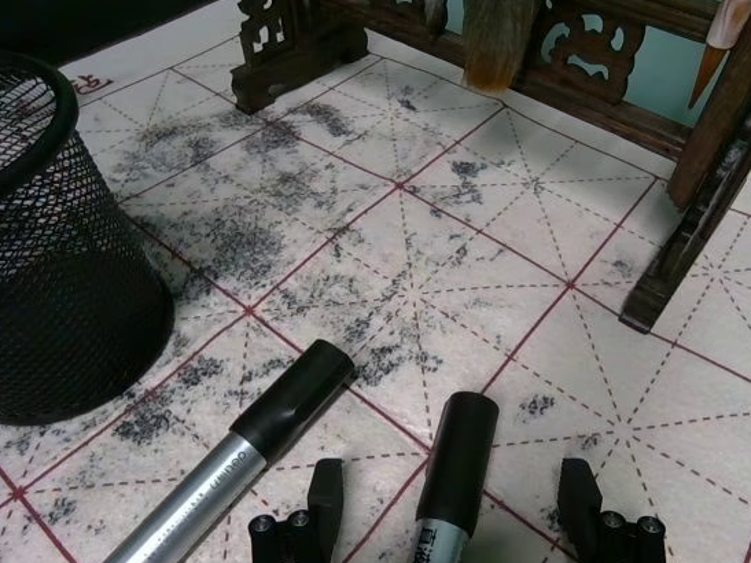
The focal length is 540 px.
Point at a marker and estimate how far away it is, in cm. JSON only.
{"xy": [269, 427], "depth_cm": 18.2}
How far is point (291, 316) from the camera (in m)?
0.229
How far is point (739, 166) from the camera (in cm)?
19.1
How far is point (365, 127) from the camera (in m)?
0.313
